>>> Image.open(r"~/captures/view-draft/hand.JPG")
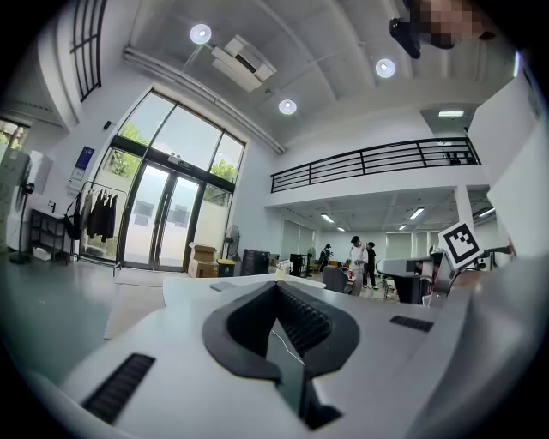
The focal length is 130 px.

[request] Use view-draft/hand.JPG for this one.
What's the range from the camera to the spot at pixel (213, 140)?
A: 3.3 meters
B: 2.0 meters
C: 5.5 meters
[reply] A
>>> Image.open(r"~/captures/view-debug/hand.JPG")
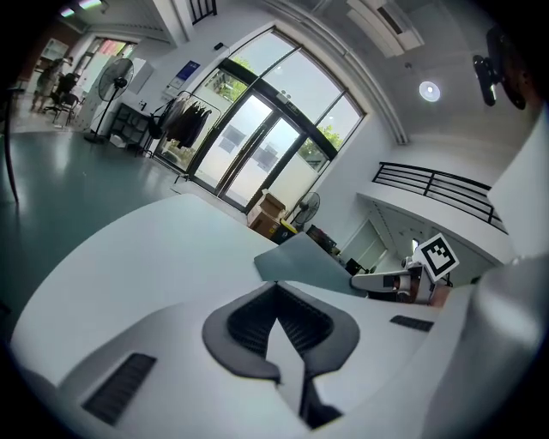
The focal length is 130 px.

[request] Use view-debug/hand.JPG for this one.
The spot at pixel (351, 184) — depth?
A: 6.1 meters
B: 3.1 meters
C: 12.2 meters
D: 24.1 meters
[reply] B
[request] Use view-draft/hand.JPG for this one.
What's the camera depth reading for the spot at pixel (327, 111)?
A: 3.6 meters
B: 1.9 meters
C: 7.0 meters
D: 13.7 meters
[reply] A
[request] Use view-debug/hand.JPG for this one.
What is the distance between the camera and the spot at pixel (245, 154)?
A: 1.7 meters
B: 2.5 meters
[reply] B
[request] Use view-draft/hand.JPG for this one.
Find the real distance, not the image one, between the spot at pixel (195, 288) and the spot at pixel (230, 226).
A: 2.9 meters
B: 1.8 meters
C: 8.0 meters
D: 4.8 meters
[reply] A
